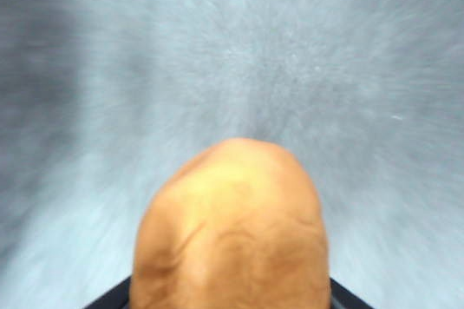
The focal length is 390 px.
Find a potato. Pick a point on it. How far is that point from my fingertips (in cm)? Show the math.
Where the fingertips would meet: pixel (235, 276), depth ≈ 13.4 cm
Potato: pixel (232, 291), depth ≈ 8.3 cm
Ahead = object depth − fingertip depth = 8.3 − 13.4 = -5.1 cm
Right of the fingertips ≈ -0.1 cm
Down from the fingertips ≈ -0.7 cm
Total distance = √(ahead² + right² + down²) = √((-5.1)² + (-0.1)² + (-0.7)²) = 5.1 cm
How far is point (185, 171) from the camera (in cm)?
10.0
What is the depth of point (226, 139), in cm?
19.9
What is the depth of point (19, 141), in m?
0.21
